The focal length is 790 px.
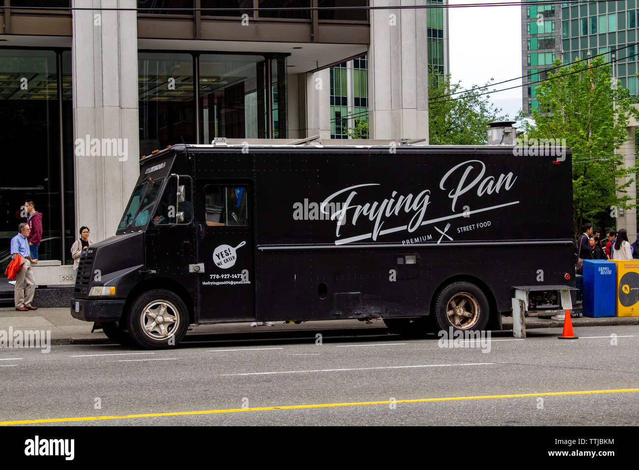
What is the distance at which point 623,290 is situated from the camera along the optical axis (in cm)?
1582

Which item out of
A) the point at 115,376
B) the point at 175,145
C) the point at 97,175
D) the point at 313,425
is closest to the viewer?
the point at 313,425

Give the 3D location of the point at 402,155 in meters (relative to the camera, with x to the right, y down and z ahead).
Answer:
(1.38, -1.32, 13.18)

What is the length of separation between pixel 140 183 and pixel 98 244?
1.37 m

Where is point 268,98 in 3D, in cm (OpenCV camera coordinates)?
(-137, -363, 2106)

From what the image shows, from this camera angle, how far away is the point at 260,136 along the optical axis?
68.8 feet

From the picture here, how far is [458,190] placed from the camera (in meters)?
13.4

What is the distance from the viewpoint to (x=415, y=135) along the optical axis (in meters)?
20.1

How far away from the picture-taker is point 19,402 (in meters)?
8.02

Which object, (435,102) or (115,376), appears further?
(435,102)

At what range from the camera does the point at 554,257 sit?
13.7 m

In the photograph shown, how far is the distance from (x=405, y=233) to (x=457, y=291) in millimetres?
1329

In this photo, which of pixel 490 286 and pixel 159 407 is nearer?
pixel 159 407

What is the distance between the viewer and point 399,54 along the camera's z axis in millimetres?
20203

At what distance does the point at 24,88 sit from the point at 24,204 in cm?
282

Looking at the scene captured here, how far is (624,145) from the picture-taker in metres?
55.4

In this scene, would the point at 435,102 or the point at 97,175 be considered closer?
the point at 97,175

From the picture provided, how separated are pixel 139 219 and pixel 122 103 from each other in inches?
269

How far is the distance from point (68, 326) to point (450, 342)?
7311mm

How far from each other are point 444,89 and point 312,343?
38198 mm

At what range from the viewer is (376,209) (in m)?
13.1

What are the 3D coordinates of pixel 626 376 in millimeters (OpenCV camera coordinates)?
(3618, 1669, 9305)

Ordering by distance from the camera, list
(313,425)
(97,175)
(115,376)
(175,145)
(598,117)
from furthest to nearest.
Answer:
(598,117) > (97,175) > (175,145) > (115,376) > (313,425)
